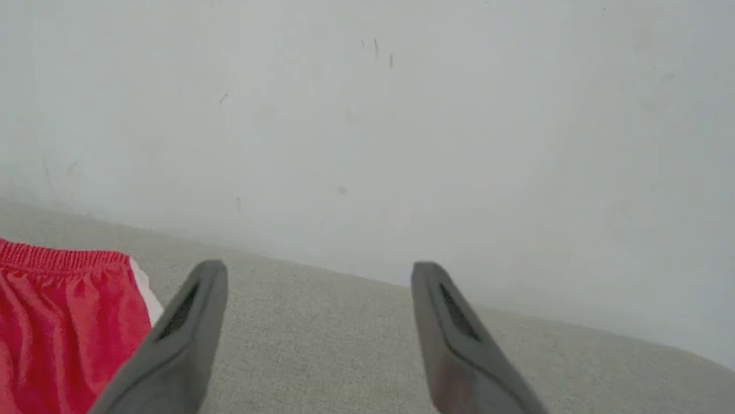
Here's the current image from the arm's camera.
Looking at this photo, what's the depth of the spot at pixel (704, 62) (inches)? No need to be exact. 18 in.
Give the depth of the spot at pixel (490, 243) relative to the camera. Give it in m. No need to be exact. Looks like 0.56 m.
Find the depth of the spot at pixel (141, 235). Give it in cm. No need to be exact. 44 cm or so.
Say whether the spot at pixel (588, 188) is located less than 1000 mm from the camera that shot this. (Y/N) Y.
